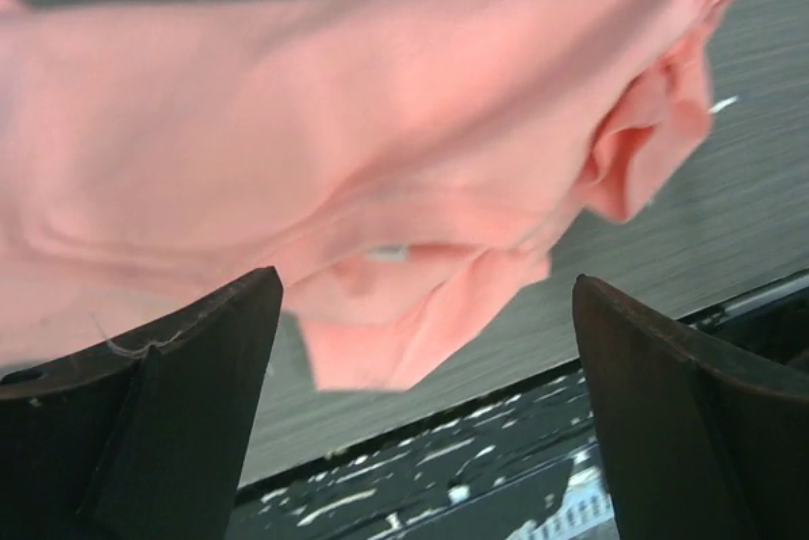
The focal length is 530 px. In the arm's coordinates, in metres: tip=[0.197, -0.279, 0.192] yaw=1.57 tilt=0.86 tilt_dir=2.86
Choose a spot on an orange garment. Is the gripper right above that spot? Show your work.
Orange garment: at (191, 144)
Spot straight below the gripper: (354, 244)
Offset right in the image ≈ -0.072 m
Offset up in the image ≈ 0.045 m
Image right, in the arm's axes = (cos(yaw), sin(yaw)) = (cos(1.57), sin(1.57)) = (0.001, 1.000)
Image up, in the arm's axes = (-sin(yaw), cos(yaw)) = (-1.000, 0.001)
Move = offset right · image right + offset up · image up = -0.072 · (0.001, 1.000) + 0.045 · (-1.000, 0.001) = (-0.045, -0.072) m
Target = tip + move = (0.197, -0.279) + (-0.045, -0.072) = (0.152, -0.351) m
Length of the move = √((-0.045)² + (-0.072)²) = 0.085 m
Lined up (within 0.02 m)? 0.085 ≥ 0.02, so no
